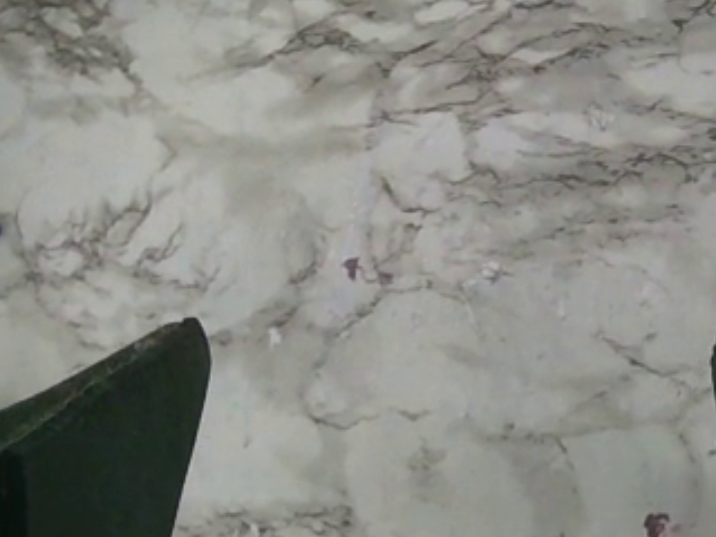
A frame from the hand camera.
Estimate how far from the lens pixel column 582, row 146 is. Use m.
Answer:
About 0.307 m
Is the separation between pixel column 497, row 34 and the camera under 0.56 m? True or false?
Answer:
True
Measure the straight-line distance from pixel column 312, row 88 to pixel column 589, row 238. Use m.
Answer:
About 0.146 m
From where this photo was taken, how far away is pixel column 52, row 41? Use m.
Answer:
About 0.489 m
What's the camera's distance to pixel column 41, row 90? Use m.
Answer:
About 0.487 m
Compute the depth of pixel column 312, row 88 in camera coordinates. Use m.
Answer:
About 0.383 m
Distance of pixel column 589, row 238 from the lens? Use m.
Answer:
About 0.301 m
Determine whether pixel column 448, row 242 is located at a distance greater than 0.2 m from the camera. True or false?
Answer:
True
